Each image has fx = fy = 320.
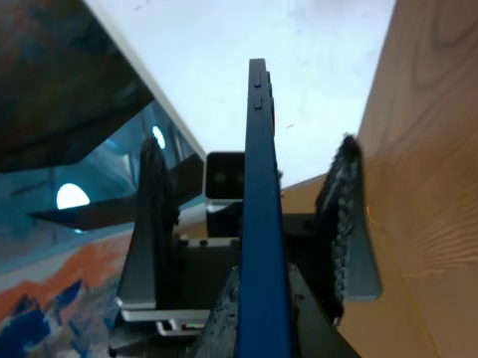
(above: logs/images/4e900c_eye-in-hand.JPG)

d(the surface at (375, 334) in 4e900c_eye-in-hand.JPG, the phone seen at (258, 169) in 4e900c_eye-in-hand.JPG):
0.883 meters
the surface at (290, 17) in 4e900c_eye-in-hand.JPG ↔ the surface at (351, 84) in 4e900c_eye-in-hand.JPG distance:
0.225 meters
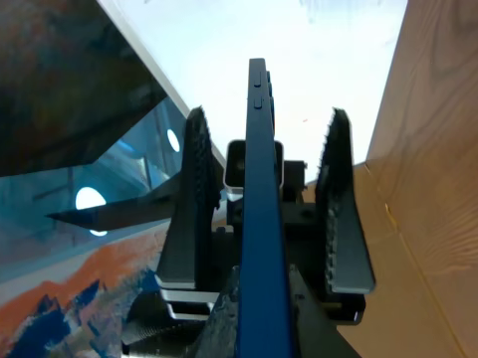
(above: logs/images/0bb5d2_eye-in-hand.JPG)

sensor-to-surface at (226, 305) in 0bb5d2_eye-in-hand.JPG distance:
0.073 meters
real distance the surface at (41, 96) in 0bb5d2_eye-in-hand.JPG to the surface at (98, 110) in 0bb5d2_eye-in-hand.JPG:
0.209 meters
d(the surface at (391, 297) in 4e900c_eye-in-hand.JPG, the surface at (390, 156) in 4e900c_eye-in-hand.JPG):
0.418 meters
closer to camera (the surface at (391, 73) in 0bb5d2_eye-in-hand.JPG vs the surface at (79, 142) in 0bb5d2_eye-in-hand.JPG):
The surface at (391, 73) in 0bb5d2_eye-in-hand.JPG
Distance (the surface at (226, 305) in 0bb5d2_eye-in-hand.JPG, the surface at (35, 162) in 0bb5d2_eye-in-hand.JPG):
1.350 meters
